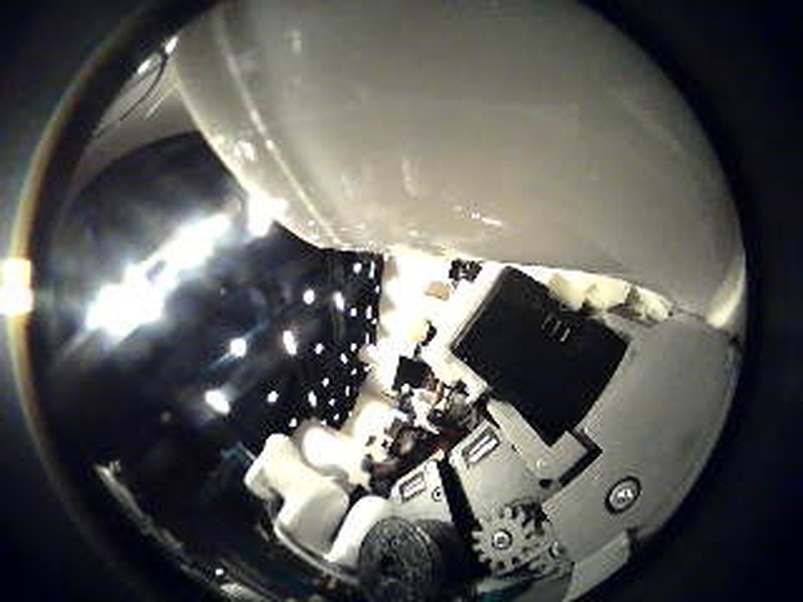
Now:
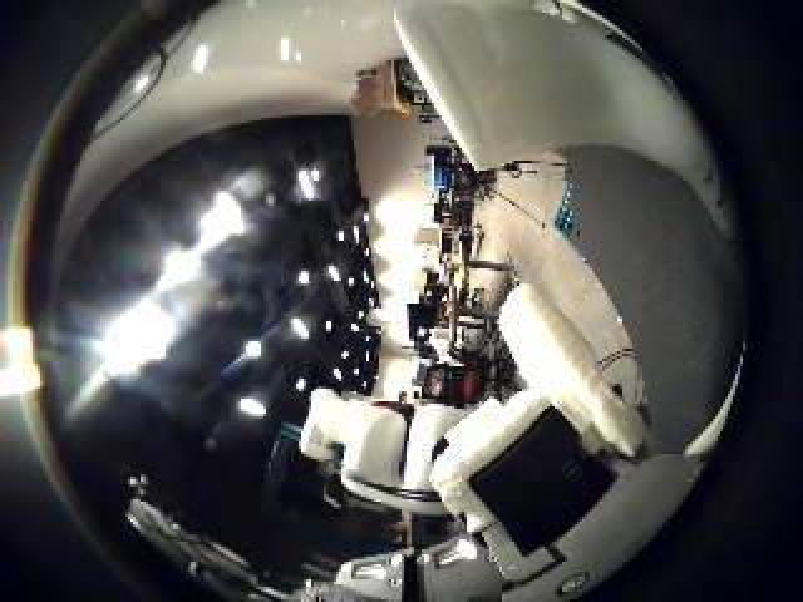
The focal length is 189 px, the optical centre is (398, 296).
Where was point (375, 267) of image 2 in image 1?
[380, 304]
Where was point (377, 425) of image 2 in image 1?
[318, 497]
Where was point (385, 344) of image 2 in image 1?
[368, 385]
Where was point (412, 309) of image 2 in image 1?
[403, 363]
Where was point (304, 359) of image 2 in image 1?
[284, 376]
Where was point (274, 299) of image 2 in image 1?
[271, 310]
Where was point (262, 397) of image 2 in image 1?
[230, 396]
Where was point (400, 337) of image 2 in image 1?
[384, 384]
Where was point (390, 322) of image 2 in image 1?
[379, 364]
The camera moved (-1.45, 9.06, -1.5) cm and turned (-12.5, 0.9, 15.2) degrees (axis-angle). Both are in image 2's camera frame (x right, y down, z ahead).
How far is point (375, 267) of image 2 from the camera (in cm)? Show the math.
Match in image 1: (380, 304)
Lens distortion: small
Without the rotation = (380, 304) rotated by (12.5, -0.9, -15.2) degrees = (374, 268)
Parallax in x = 374 − 375 = -1 px, too small to triangulate
Estimated depth ≈ 723.6 cm
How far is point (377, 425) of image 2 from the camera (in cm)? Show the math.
Match in image 1: (318, 497)
Lens distortion: too large to triangulate
Estimated depth ≈ 27.6 cm
